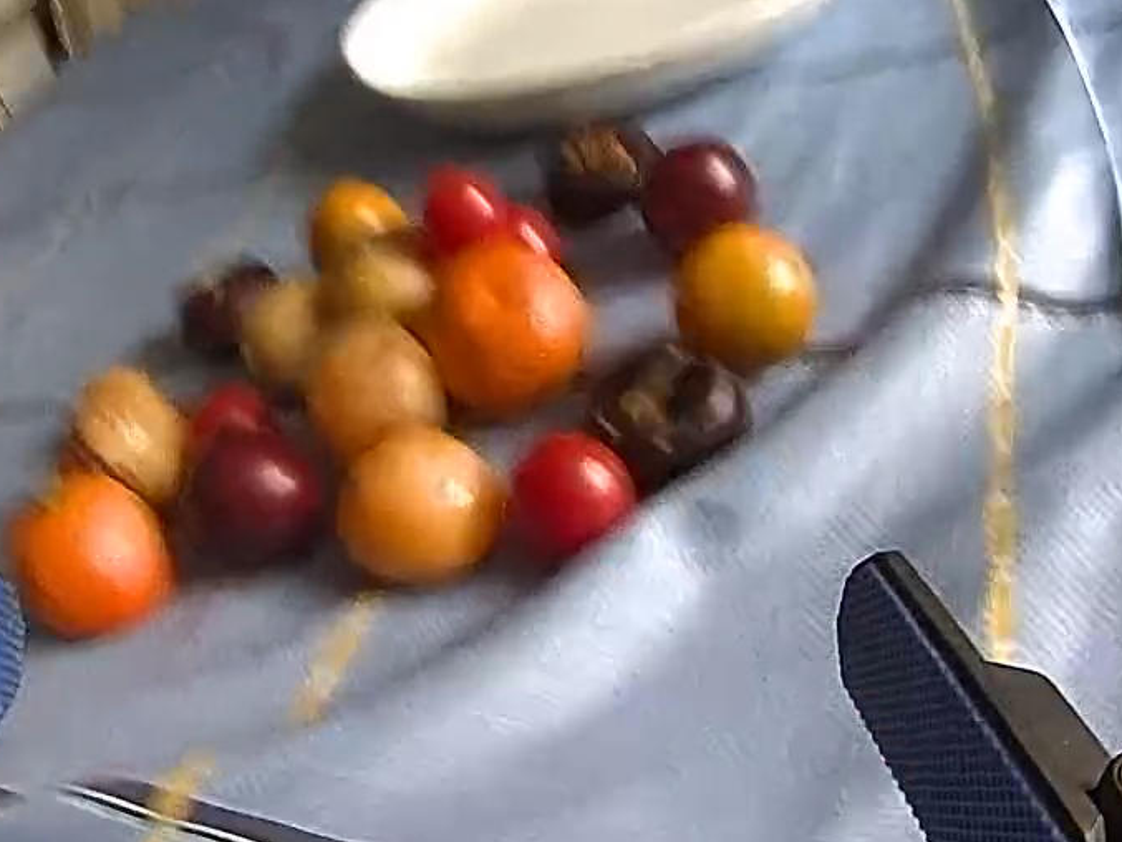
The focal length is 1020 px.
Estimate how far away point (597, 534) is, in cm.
22.4
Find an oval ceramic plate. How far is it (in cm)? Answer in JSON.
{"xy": [579, 5], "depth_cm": 51.6}
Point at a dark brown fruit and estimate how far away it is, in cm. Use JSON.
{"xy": [662, 410], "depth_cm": 24.1}
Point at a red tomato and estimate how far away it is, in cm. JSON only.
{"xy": [570, 493], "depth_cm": 22.6}
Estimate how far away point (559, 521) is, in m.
0.23
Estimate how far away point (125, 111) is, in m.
0.69
